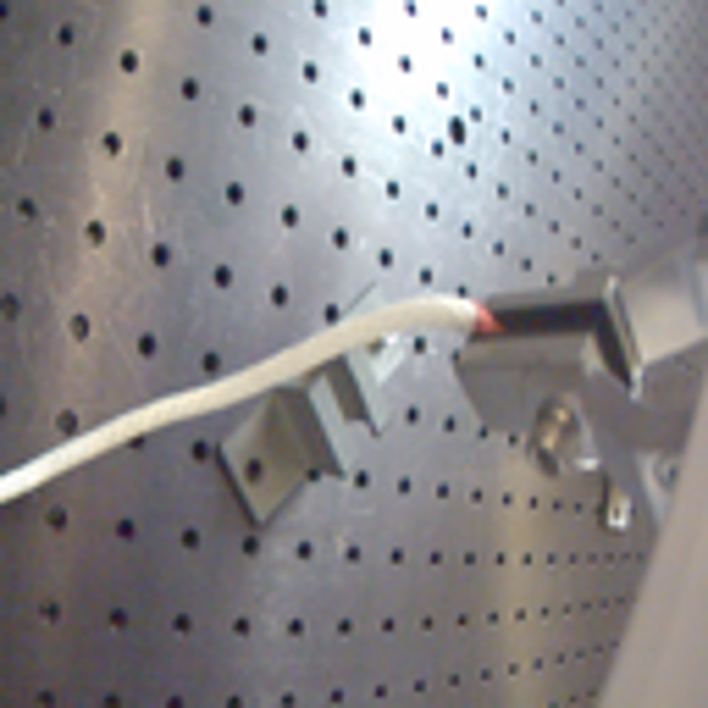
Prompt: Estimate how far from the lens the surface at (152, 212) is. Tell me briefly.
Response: 7.7 inches.

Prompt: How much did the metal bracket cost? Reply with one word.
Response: Unknown

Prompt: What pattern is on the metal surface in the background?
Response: A grid of small round holes

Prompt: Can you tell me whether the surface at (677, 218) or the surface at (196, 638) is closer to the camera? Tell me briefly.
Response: Closer: the surface at (196, 638)

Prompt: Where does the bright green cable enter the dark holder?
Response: The cable is not bright green; it is a whitish cream colour.

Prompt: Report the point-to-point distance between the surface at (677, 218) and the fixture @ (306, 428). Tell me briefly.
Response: Best guess: 15.7 inches.

